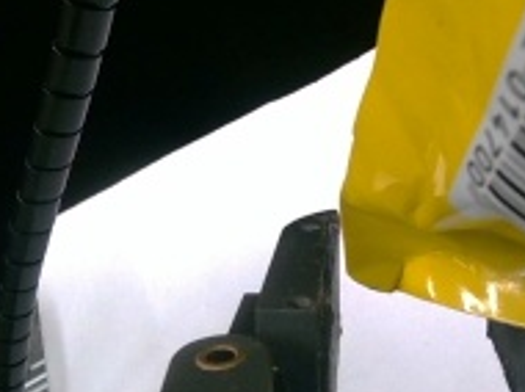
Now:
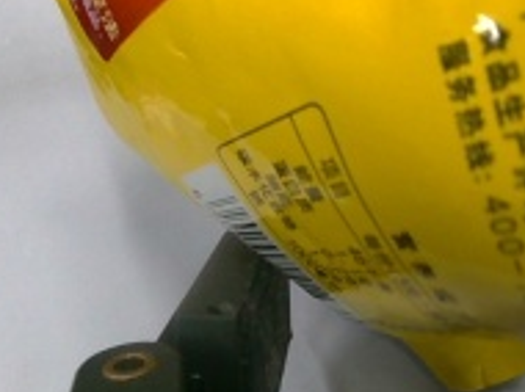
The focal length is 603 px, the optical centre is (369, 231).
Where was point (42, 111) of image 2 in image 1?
out of view
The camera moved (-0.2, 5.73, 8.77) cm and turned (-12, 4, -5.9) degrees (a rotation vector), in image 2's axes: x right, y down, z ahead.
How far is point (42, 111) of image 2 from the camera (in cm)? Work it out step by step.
Same point in image 1: out of view, so can't triangulate
Depth by eye ≈ 17.1 cm
